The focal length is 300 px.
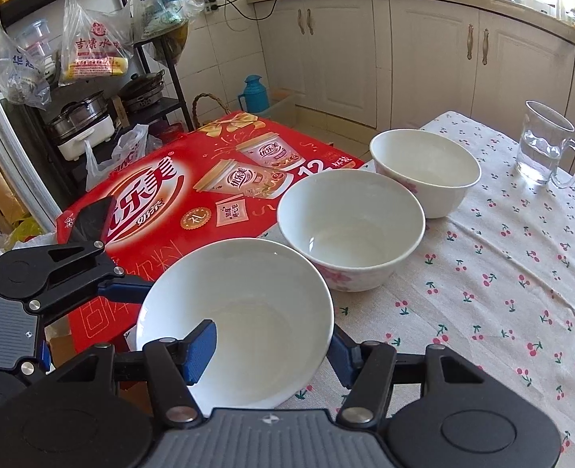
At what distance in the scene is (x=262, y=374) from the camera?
0.478 feet

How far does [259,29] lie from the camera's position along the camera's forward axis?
1452 millimetres

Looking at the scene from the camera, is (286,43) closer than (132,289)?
No

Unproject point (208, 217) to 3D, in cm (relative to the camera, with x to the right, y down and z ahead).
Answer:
(-9.4, -2.0, 34.9)

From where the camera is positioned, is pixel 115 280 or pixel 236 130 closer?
pixel 115 280

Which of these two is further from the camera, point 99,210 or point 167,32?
point 167,32

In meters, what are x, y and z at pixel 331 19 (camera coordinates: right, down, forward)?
(0.215, -1.002, 1.119)

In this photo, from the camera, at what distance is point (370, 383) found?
0.07 m

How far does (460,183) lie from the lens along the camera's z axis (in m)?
0.26

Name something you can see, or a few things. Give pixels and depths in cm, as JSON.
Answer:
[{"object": "red box", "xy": [161, 192], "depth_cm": 40.7}, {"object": "table", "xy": [521, 305], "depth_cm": 19.1}]

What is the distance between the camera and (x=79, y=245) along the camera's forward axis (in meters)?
0.16

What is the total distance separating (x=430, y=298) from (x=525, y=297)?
0.324ft

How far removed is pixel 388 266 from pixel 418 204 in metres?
0.06

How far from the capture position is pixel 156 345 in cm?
8.6

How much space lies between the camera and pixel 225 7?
123.3cm

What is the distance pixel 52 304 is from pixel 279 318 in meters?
0.13

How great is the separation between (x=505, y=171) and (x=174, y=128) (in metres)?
1.26

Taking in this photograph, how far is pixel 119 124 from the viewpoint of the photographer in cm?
96.3
